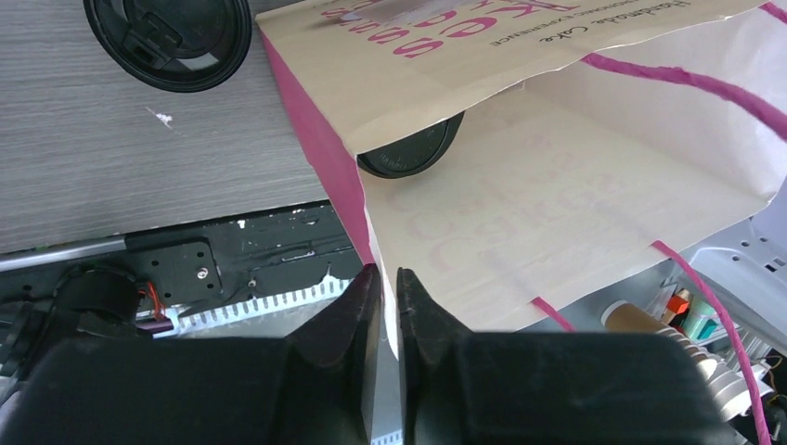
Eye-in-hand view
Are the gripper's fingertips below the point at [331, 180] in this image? yes
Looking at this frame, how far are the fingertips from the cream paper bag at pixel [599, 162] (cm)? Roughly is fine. approx 19 cm
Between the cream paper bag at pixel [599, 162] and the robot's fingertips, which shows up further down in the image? the robot's fingertips
